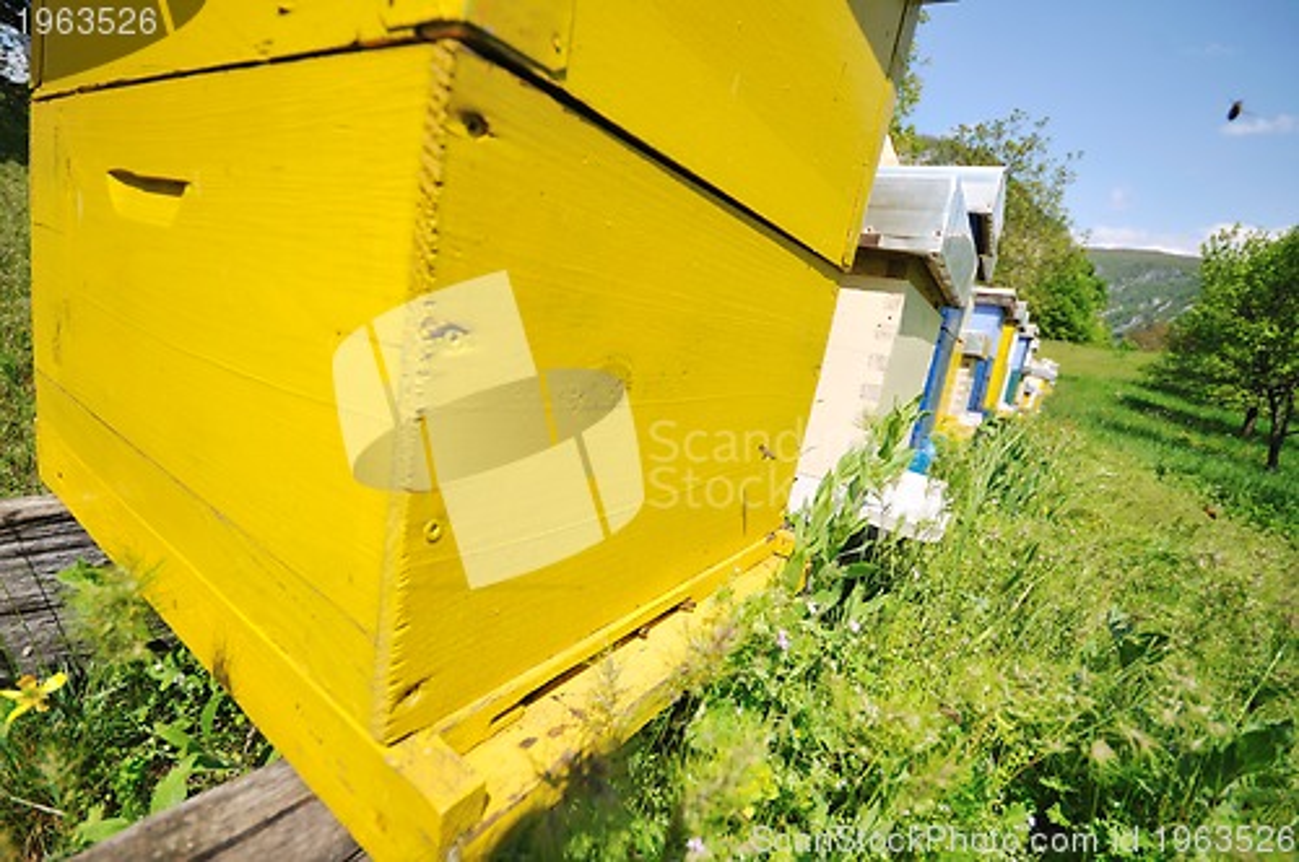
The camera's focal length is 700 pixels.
estimated depth of the spot at (866, 484): 97.2 centimetres
the beehive lid at (923, 224) z-depth: 127.8 centimetres
the spot at (375, 247) depth value: 47.1 centimetres
the spot at (419, 180) vs the spot at (861, 367) farther: the spot at (861, 367)
line length the beehive lid at (923, 224) to the spot at (419, 180): 106.9 centimetres
